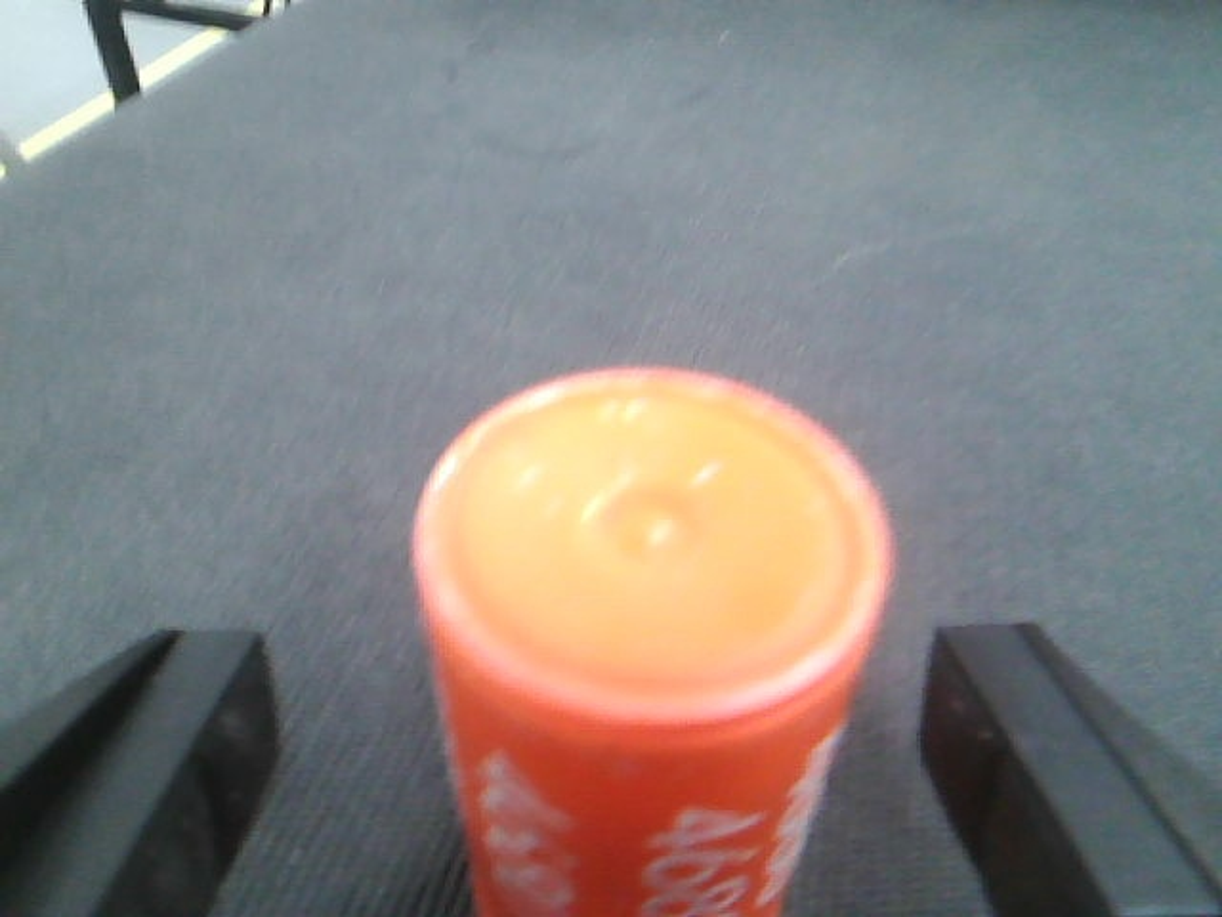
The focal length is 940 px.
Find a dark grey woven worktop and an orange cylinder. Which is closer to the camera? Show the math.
Dark grey woven worktop: at (860, 230), depth ≈ 26.9 cm
Orange cylinder: at (652, 574), depth ≈ 9.1 cm
Compare the depths: 9.1 < 26.9
Answer: orange cylinder
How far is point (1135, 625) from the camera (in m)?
0.181
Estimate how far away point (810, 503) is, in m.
0.097
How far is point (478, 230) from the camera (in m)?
0.284
